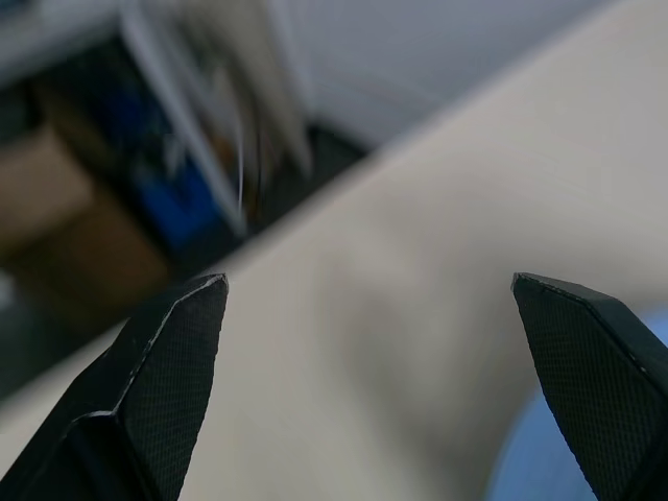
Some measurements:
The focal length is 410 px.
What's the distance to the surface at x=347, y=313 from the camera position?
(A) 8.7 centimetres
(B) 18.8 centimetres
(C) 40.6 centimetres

(B)

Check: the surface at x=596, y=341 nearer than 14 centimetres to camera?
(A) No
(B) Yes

(B)

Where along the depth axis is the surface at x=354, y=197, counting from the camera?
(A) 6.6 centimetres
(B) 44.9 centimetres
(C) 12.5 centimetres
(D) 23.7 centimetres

(D)

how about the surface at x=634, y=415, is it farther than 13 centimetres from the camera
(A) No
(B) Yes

(A)

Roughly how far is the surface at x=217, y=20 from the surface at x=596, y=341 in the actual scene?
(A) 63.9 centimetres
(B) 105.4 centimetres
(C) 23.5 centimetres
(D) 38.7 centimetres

(B)

